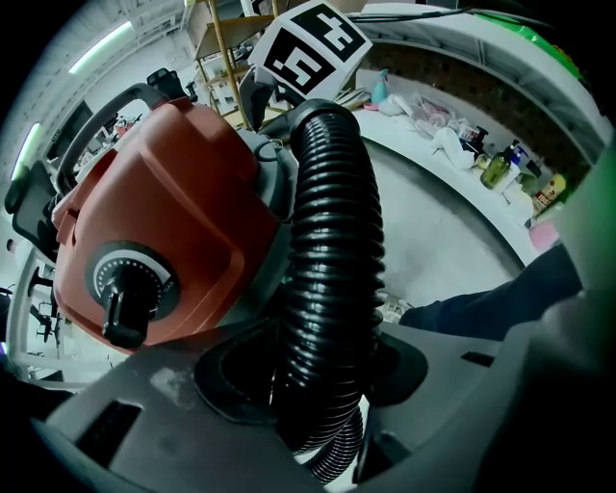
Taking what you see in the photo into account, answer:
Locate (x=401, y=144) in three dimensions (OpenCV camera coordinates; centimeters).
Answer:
(31.7, -35.9, 40.9)

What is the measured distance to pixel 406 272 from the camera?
1.332 ft

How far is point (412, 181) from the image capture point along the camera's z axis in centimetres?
53.5

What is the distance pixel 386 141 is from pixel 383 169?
0.159 meters

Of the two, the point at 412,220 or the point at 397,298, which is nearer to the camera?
the point at 397,298

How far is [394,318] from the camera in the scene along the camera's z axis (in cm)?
28.2

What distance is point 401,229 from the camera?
46.3 cm

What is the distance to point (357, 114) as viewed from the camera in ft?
1.659

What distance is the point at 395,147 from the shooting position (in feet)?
1.392

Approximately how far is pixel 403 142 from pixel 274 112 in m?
0.776

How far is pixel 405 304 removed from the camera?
316 mm

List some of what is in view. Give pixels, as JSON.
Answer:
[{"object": "hose", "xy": [327, 213]}]

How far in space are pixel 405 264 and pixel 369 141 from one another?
2.233 ft

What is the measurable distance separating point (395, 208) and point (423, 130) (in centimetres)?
32.6

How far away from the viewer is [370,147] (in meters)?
0.649

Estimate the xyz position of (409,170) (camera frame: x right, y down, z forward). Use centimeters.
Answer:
(44.9, -34.8, 55.9)
